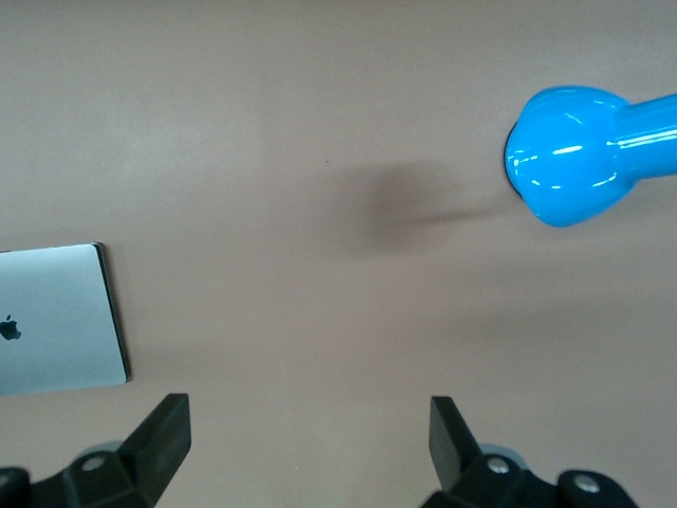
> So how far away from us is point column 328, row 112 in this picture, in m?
Close to 0.543 m.
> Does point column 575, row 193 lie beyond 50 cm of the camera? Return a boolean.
false
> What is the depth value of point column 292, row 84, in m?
0.536 m or so.
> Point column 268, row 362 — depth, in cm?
I'd say 60.2 cm.
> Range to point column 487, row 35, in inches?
Point column 487, row 35 sits about 20.7 in away.
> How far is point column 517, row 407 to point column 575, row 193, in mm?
Best guess: 417 mm.
